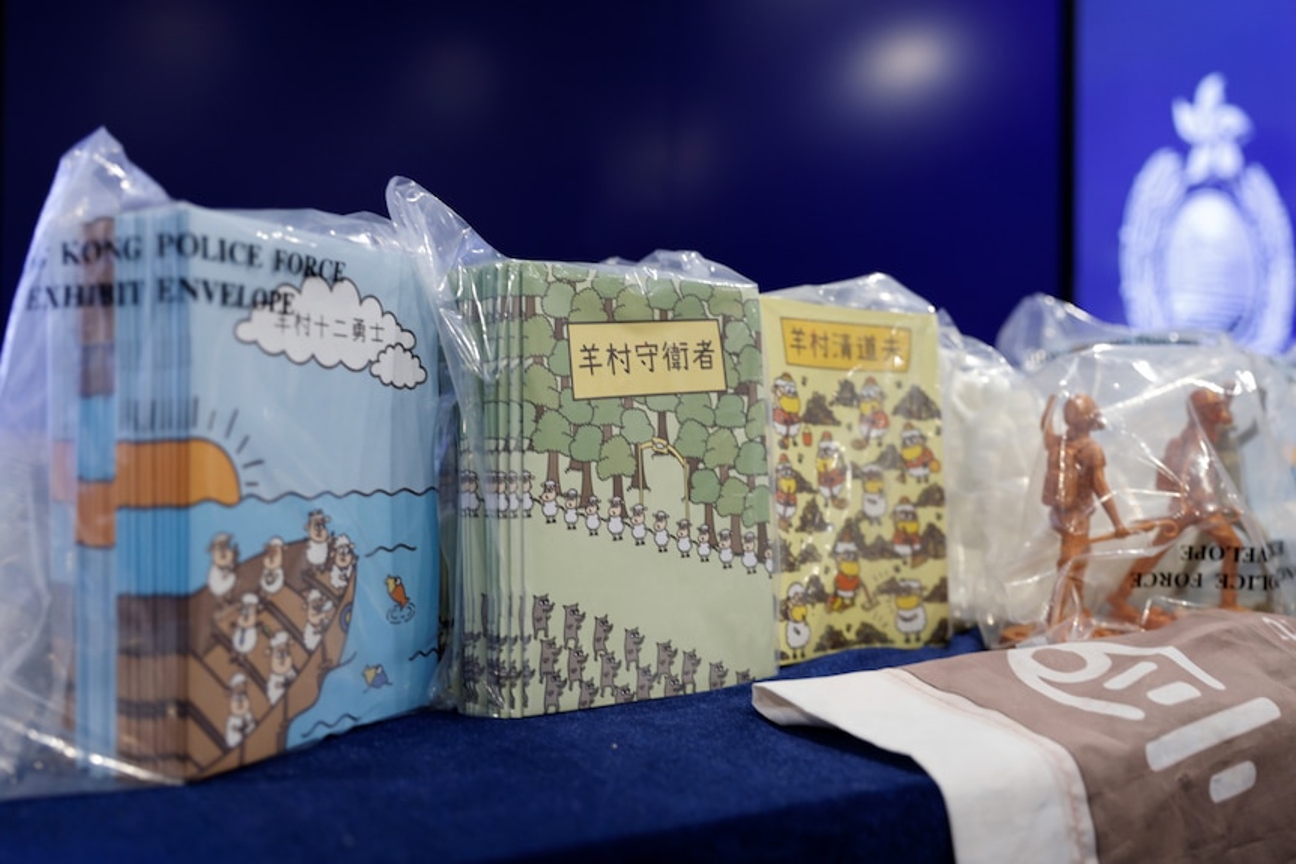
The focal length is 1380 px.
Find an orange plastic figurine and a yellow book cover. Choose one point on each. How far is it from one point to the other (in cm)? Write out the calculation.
Orange plastic figurine: pixel (1191, 505), depth ≈ 76.9 cm
Yellow book cover: pixel (854, 478), depth ≈ 79.3 cm
Gap in the image plane ≈ 18.4 cm
Depth gap = 79.3 − 76.9 = 2.4 cm
Total distance = √(gap in the image plane² + depth gap²) = √(18.4² + 2.4²) = 18.6 cm
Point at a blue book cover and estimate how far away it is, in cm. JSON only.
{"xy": [236, 483], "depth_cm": 55.6}
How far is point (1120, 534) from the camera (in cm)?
76.2
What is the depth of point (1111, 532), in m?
0.770
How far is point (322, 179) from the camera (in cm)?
104.7
